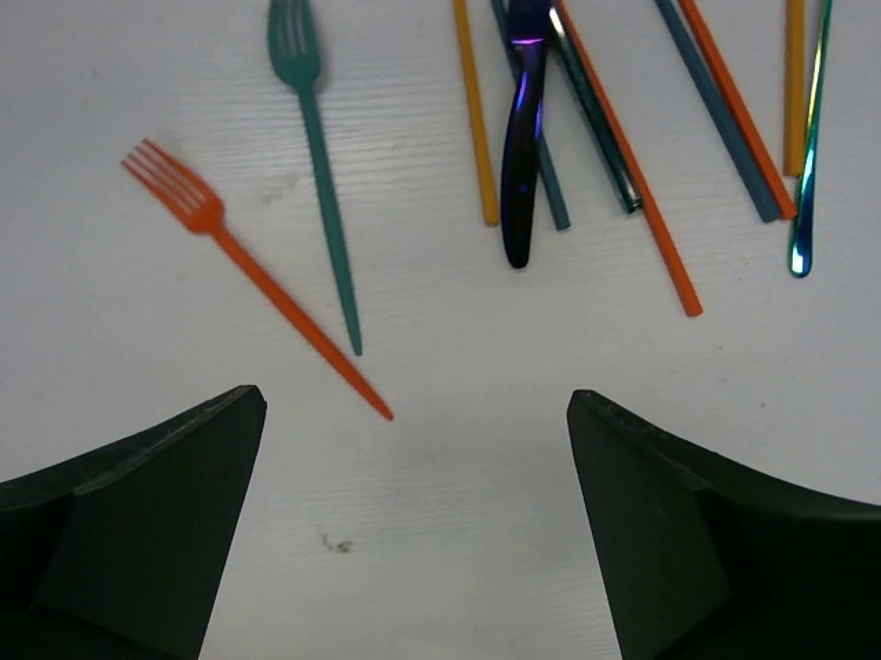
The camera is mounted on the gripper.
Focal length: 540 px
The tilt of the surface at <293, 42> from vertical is 77 deg.
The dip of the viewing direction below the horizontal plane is 84 deg.
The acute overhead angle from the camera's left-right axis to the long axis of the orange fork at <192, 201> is 45 deg.
